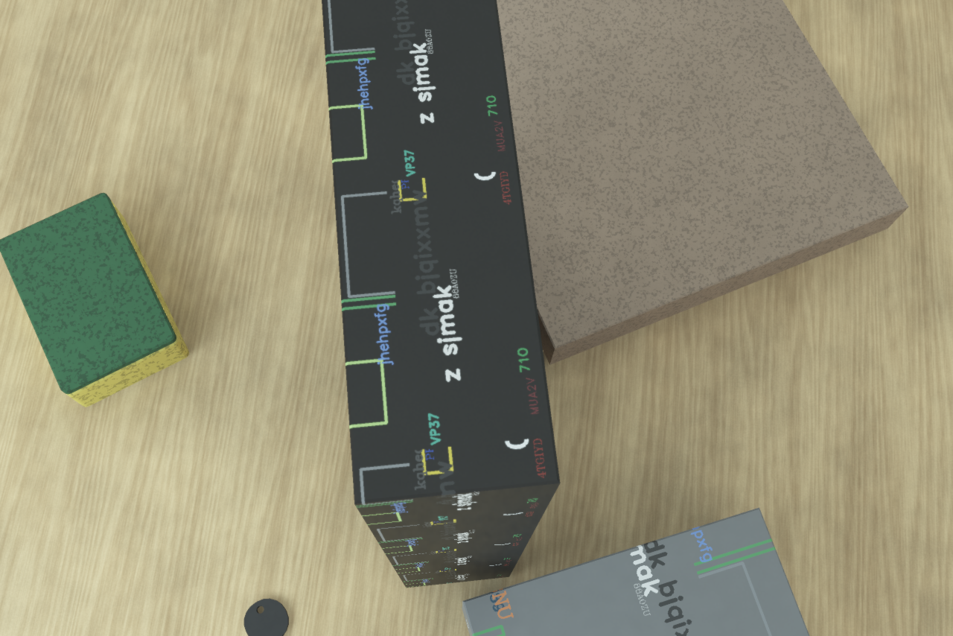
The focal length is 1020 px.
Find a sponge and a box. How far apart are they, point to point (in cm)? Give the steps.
Sponge: at (92, 300), depth ≈ 56.6 cm
Box: at (675, 157), depth ≈ 60.4 cm
Offset in the image plane ≈ 34.2 cm
Depth offset = 60.4 - 56.6 = 3.8 cm
Distance = √(offset in the image plane² + depth offset²) = √(34.2² + 3.8²) = 34.4 cm
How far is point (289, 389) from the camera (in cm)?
58.8
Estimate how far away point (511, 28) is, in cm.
63.2
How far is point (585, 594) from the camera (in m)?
0.491
